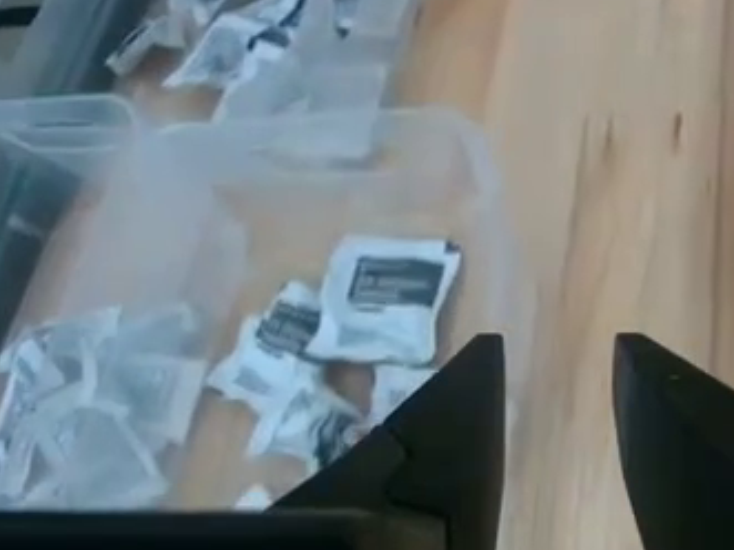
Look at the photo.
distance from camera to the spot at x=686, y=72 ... 10.5 inches
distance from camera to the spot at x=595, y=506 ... 8.9 inches
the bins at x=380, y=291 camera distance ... 11.1 inches
